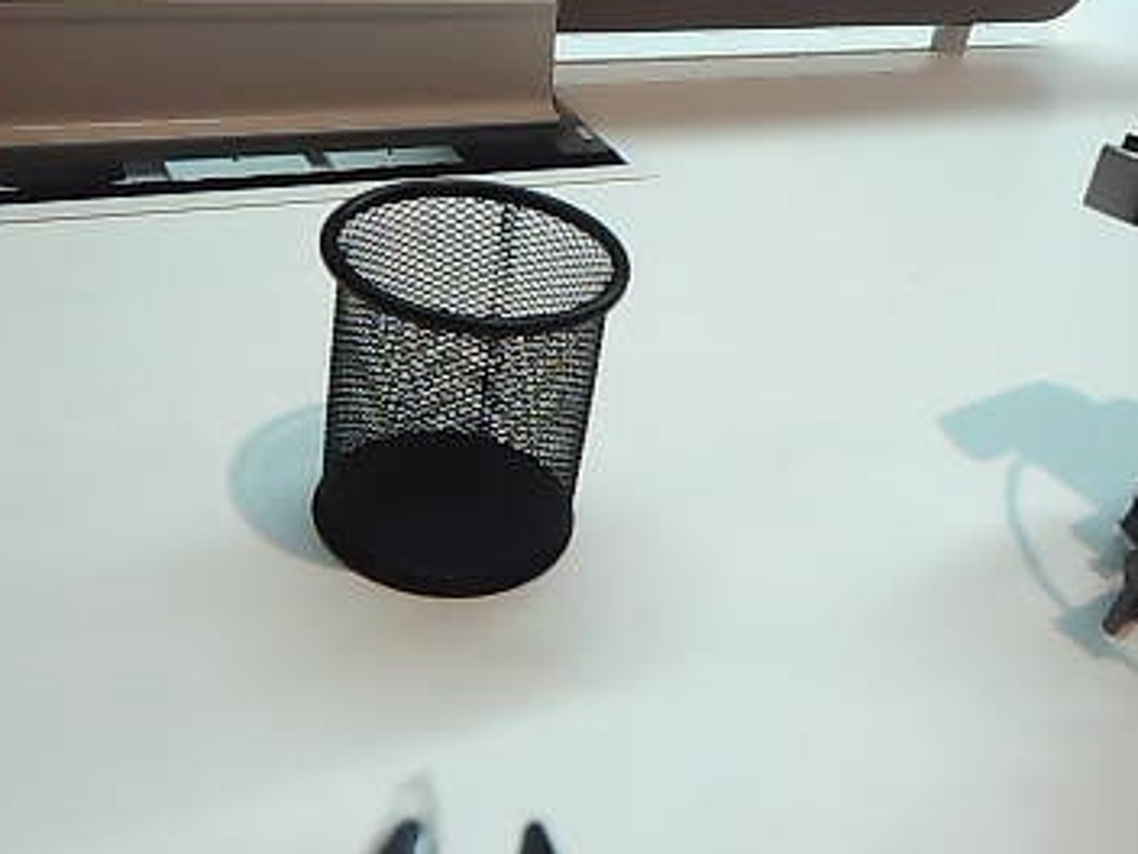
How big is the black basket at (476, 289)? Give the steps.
Real span ≈ 12.8 cm
Edges: (466, 593), (477, 183)
Apparent span = √((477 - 466)² + (593 - 183)²) = 410 px
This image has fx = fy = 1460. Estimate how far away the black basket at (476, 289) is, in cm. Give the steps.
Depth = focal length · real span / apparent span = 1460 · 12.8 / 410 = 45.6 cm
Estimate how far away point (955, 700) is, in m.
0.43
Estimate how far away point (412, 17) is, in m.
0.76
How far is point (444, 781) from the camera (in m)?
0.38
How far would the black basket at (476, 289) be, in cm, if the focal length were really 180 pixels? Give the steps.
Depth = focal length · real span / apparent span = 180 · 12.8 / 410 = 5.6 cm
